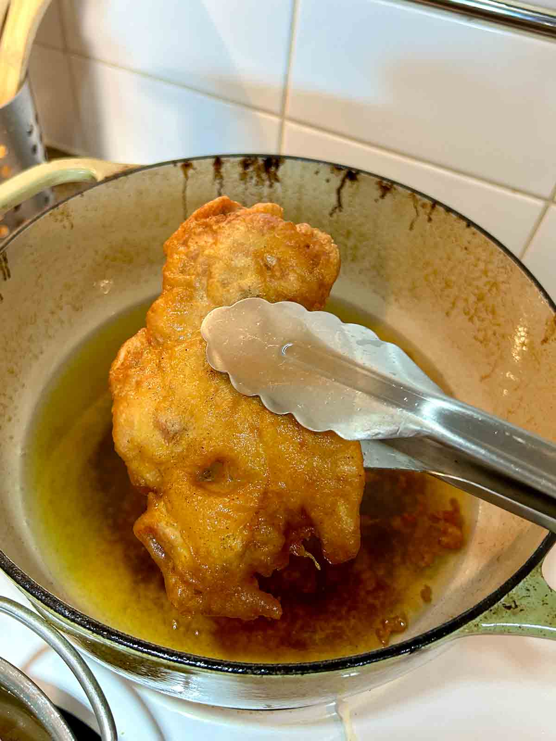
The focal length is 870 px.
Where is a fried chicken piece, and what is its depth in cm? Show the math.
Location: (225, 433)
Opposite edges: (222, 196), (234, 614)
Size in pixels = sqrt((234 - 222)^2 + (614 - 196)^2) = 418 px
Actual size ≈ 16.0 cm
Depth = focal length * actual size / size in pixels = 870 * 16.0 / 418 = 33.3 cm
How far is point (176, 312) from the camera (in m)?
0.36
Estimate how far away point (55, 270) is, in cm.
41.0
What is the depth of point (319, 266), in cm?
36.6
